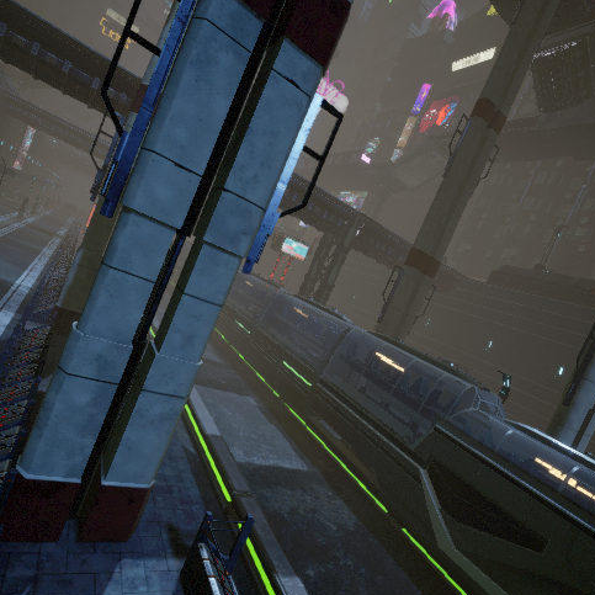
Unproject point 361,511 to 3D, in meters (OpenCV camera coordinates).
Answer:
(2.36, 7.91, 14.18)

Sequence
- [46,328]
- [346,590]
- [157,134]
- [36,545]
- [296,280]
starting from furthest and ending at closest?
[296,280], [46,328], [346,590], [36,545], [157,134]

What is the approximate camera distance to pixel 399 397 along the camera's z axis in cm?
1445

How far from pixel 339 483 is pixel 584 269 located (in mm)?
34951

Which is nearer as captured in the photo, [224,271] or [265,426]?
[224,271]

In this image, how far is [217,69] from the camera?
6025 mm

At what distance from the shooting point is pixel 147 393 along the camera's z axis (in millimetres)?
6601

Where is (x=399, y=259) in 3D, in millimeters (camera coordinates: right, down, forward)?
(8204, -2993, 31844)

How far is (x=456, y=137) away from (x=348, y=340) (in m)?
34.3

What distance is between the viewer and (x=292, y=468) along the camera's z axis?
15261mm

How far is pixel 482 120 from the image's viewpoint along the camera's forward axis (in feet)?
73.8

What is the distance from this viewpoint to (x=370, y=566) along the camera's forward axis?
11.2 metres

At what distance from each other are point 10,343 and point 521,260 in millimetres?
45275

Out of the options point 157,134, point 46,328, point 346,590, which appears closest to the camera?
point 157,134

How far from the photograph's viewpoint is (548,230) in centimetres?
4251

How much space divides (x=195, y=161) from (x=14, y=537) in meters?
6.60

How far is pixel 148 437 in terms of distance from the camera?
6.78 metres

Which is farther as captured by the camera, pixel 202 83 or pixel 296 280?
pixel 296 280

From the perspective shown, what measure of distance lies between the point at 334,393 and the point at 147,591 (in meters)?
11.5

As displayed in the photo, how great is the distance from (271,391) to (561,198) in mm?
38673

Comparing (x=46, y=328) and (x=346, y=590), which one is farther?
(x=46, y=328)

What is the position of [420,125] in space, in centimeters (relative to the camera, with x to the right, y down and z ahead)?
(1921, -2674, 6284)

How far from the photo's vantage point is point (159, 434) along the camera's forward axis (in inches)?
270
